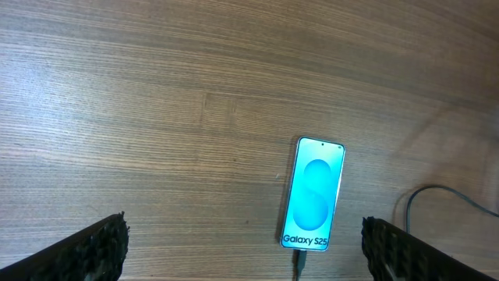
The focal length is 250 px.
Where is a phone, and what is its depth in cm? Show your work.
Pixel: (316, 176)
Edge pixels: (303, 249), (322, 141)
Span in pixels = √((322 - 303)² + (249 - 141)²) = 110 px
Real span ≈ 14.5 cm
Depth = focal length · real span / span in pixels = 250 · 14.5 / 110 = 33.0 cm
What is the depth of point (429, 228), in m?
0.398
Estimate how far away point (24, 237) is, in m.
0.257
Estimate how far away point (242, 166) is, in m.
0.316
